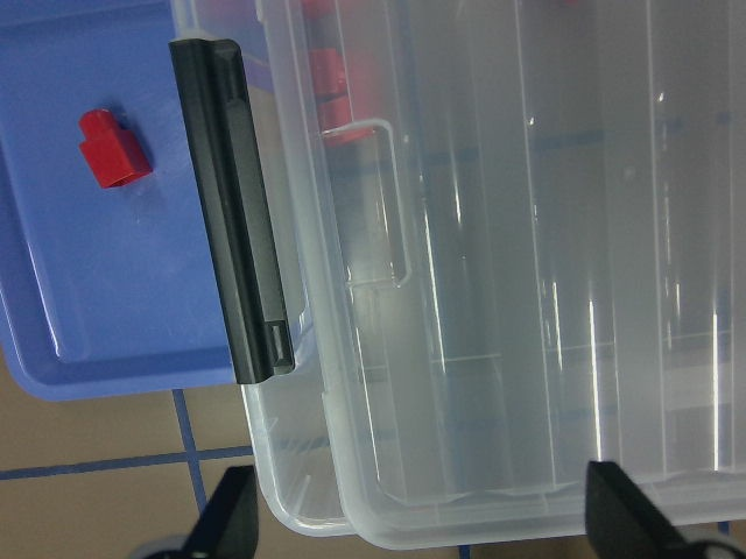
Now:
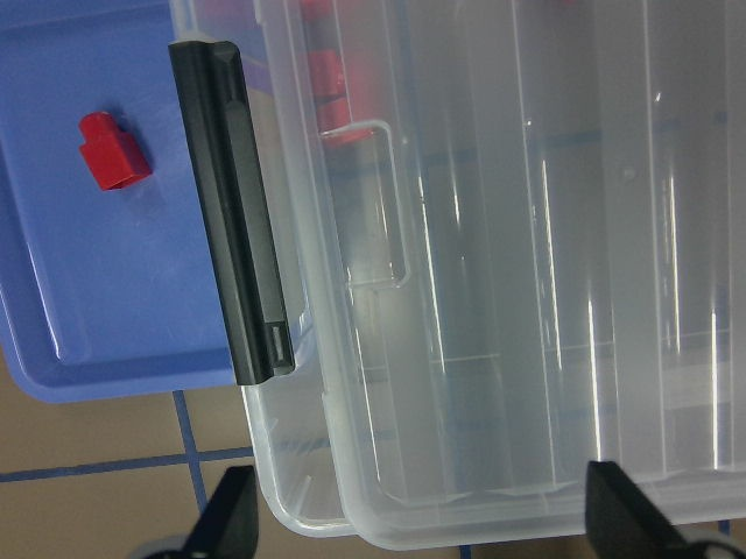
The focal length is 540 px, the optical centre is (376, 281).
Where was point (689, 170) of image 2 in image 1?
[691, 170]
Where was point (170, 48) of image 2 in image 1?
[171, 46]
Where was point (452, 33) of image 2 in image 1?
[454, 32]
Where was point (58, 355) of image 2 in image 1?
[58, 353]
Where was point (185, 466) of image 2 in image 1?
[185, 465]
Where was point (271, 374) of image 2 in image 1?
[270, 373]
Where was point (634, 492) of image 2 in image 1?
on the gripper
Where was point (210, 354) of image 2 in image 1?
[209, 353]
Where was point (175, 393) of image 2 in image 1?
[174, 391]
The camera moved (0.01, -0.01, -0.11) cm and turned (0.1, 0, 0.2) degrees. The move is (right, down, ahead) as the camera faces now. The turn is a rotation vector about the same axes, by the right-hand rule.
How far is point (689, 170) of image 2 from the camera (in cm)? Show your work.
Match in image 1: (691, 170)
Lens distortion: small
With the camera's turn undone = (691, 170) rotated by (-0.1, 0, -0.2) degrees = (690, 170)
Disparity in x = 690 - 689 = 1 px, too small to triangulate
Depth by eye ~ 43.3 cm
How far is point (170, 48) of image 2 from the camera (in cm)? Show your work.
Match in image 1: (171, 46)
Lens distortion: small
With the camera's turn undone = (171, 46) rotated by (-0.1, 0, -0.2) degrees = (170, 48)
Disparity in x = 170 - 170 = 0 px, too small to triangulate
Depth by eye ~ 26.1 cm
